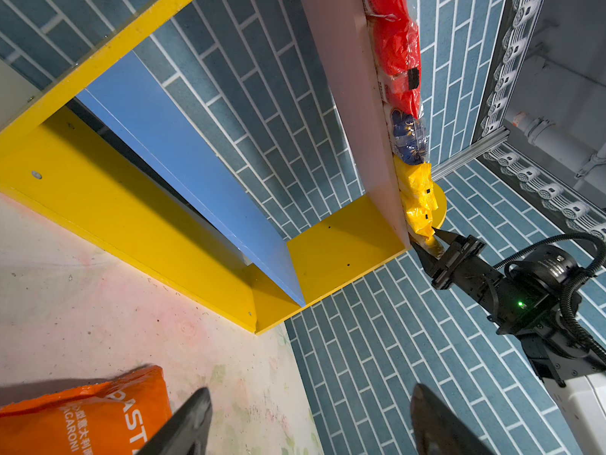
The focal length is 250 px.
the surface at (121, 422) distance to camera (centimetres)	21.8
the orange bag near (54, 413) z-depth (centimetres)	18.9
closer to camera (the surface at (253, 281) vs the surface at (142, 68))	surface at (142, 68)
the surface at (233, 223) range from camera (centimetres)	41.9
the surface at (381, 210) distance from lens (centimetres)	61.1
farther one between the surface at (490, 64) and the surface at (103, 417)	surface at (490, 64)
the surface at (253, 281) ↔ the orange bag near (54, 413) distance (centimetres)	50.4
